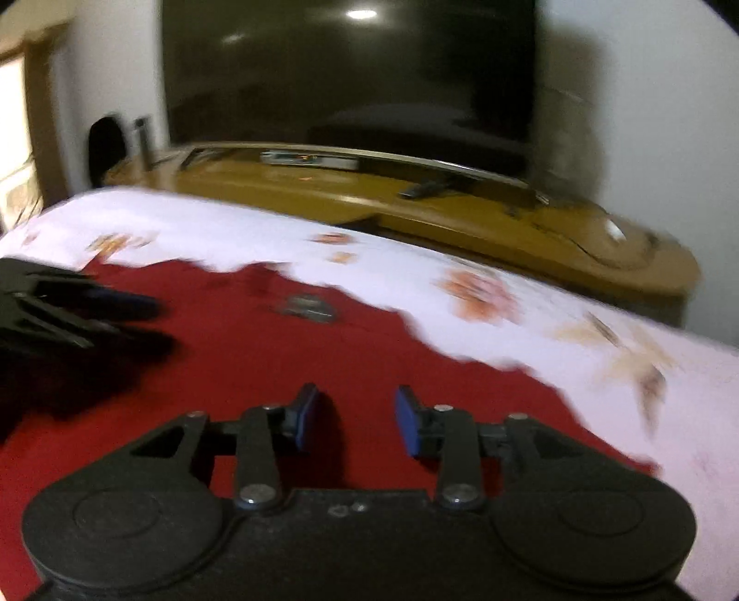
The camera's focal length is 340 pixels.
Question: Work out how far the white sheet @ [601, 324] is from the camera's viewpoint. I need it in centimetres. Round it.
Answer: About 23 centimetres

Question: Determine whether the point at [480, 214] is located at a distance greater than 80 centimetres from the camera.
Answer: No

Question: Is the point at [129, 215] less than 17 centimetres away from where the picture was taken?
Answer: No

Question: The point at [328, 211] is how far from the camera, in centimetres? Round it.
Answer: About 65 centimetres

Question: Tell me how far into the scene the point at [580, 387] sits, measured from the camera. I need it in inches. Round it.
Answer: About 7 inches

